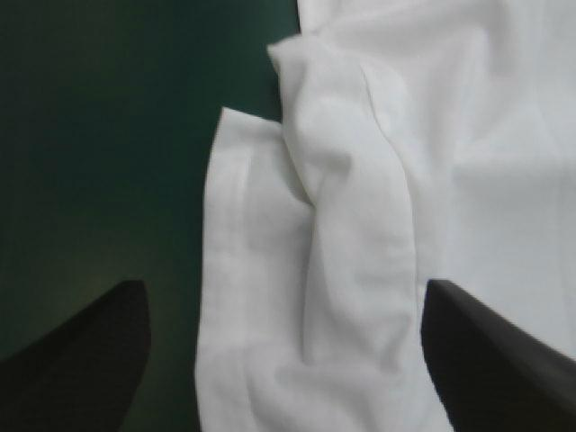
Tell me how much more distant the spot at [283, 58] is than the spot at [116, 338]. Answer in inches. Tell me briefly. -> My estimate is 4.9 in.
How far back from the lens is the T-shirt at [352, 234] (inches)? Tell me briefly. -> I'd estimate 7.9 in.
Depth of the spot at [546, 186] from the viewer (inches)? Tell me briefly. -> Looks like 9.0 in.
